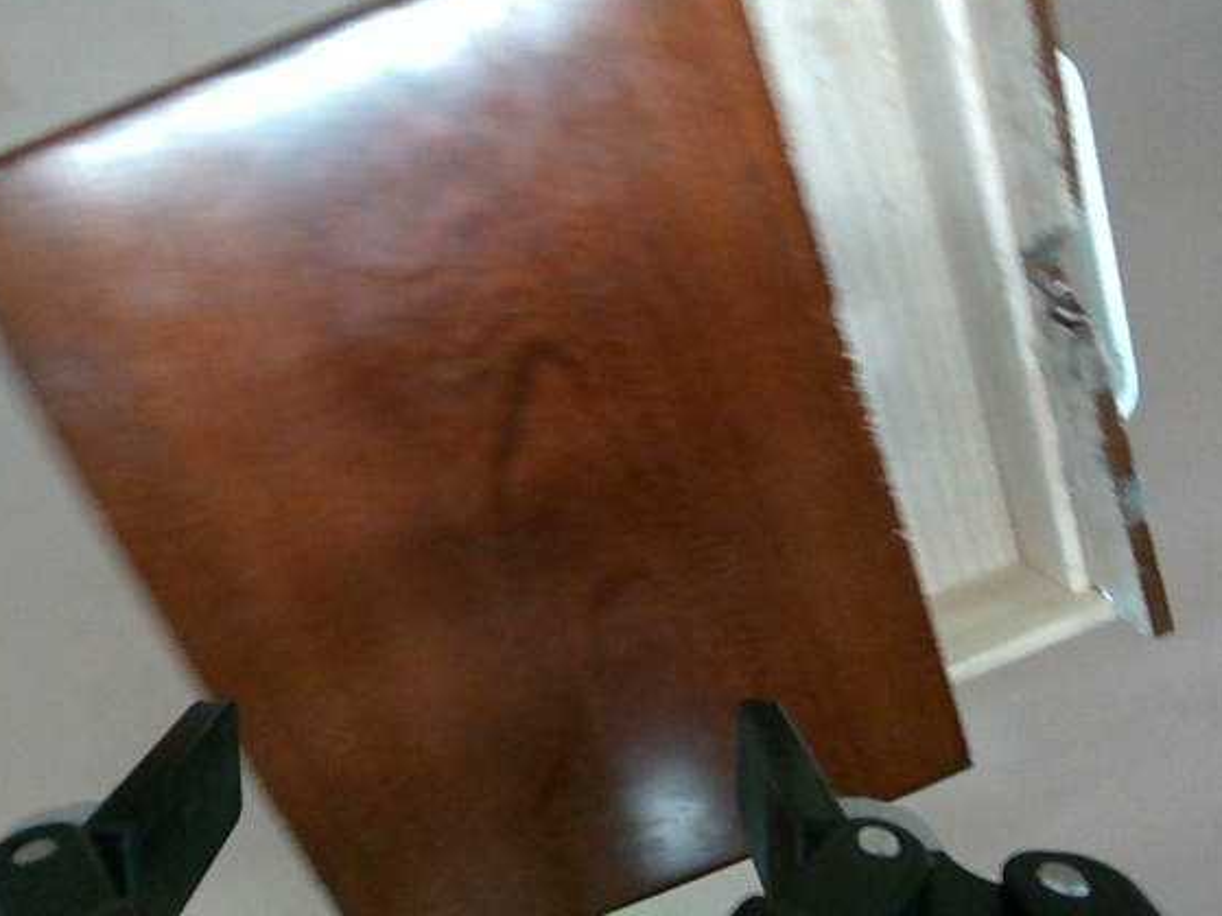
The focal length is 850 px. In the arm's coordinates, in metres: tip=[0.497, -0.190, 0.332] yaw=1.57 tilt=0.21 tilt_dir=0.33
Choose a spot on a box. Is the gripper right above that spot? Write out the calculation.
Box: at (449, 433)
Where the gripper would land: (485, 479)
Gap right in the image ≈ -0.011 m
Gap up in the image ≈ 0.017 m
Image right, in the arm's axes = (cos(yaw), sin(yaw)) = (cos(1.57), sin(1.57)) = (0.001, 1.000)
Image up, in the arm's axes = (-sin(yaw), cos(yaw)) = (-1.000, 0.001)
Move = gap right × image right + gap up × image up = -0.011 × (0.001, 1.000) + 0.017 × (-1.000, 0.001) = (-0.017, -0.011) m
Target = tip + move = (0.497, -0.190) + (-0.017, -0.011) = (0.480, -0.201) m
Distance to move = √((-0.017)² + (-0.011)²) = 0.02025 m
Lined up (within 0.02 m)? 0.02025 ≥ 0.02, so no
